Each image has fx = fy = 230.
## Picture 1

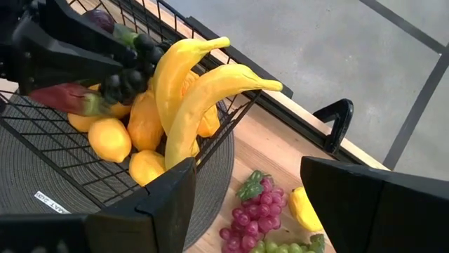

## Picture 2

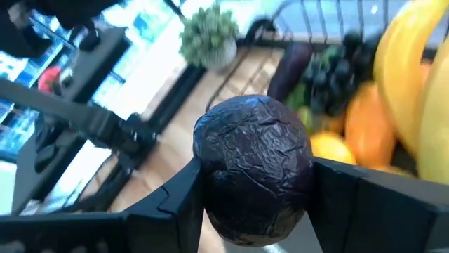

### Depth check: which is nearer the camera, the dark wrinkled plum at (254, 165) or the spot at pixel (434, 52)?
the dark wrinkled plum at (254, 165)

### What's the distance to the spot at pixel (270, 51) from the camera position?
approx. 511 mm

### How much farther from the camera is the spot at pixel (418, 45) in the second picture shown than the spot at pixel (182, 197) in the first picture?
119 mm

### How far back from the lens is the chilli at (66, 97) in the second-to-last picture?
approx. 290 mm

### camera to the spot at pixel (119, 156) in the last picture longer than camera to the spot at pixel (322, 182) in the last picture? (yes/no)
yes

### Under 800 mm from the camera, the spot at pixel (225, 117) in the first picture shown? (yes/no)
yes

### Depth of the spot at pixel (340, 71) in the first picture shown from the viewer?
approx. 1393 mm

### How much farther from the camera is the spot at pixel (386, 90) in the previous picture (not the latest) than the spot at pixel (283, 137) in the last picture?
1316 mm

